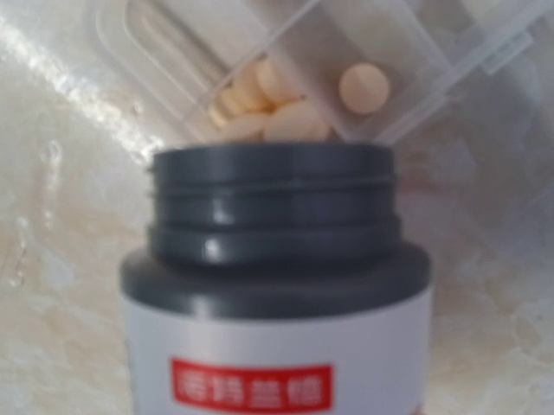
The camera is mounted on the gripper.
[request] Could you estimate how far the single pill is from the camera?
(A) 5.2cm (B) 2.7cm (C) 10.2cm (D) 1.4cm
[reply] C
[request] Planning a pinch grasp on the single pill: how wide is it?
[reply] 1.2cm
